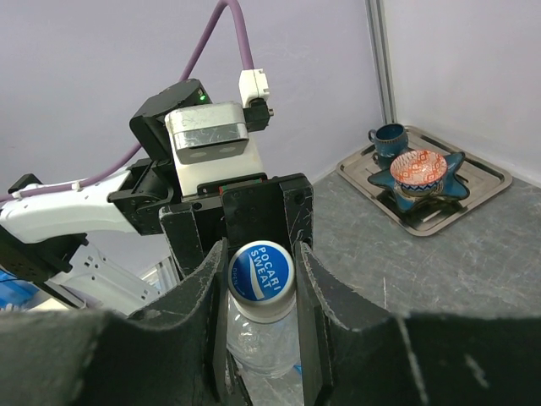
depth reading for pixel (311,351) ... 0.091m.
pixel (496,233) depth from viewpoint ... 0.632m.
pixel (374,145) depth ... 0.951m.
